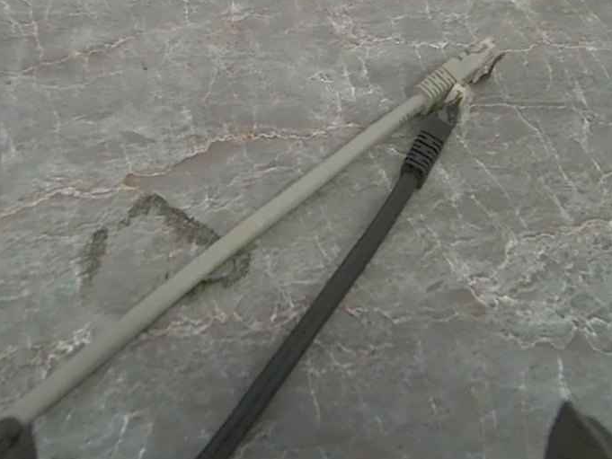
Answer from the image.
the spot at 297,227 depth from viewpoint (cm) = 19.7
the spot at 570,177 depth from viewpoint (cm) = 22.1
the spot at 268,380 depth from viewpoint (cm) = 16.9
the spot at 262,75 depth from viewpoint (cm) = 22.7
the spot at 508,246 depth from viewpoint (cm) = 20.4
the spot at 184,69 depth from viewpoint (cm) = 22.3
